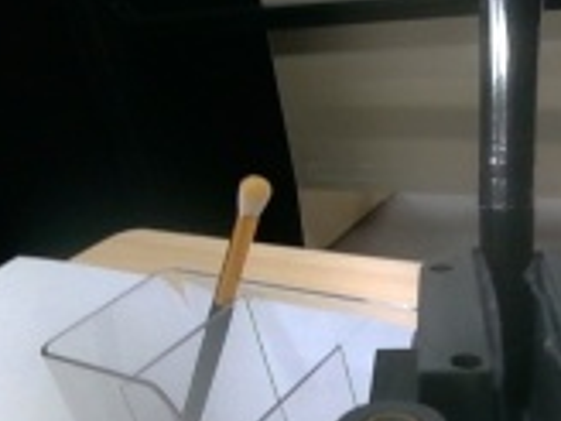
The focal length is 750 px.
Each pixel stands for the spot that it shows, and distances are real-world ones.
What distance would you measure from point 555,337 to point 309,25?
1248 millimetres

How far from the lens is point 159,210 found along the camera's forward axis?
5.689ft

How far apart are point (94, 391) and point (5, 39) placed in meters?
1.406

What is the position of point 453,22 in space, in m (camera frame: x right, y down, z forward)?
(0.347, -0.379, 1.484)

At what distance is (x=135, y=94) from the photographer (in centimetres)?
161.5

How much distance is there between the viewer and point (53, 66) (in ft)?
5.303

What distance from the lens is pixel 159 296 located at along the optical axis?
0.304 m

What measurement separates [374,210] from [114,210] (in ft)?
2.574

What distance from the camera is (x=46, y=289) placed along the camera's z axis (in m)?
0.590

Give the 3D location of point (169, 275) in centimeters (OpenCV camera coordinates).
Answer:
(-4.2, 2.6, 30.7)

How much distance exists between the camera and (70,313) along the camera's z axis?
542 millimetres

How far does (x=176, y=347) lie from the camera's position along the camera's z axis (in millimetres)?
263

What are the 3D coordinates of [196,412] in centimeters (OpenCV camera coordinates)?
(-3.0, 7.4, 28.0)

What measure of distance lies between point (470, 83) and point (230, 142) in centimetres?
49.9

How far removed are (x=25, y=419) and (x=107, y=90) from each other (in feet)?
4.040

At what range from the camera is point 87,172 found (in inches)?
65.73

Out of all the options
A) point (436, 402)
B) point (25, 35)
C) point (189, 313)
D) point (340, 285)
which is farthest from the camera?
point (25, 35)

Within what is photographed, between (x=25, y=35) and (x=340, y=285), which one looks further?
(x=25, y=35)

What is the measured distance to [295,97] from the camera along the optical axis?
1812 mm

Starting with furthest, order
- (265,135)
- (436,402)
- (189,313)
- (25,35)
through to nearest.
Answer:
1. (25,35)
2. (265,135)
3. (189,313)
4. (436,402)

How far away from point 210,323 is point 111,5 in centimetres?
138.5

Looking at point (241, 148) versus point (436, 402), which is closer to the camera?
point (436, 402)
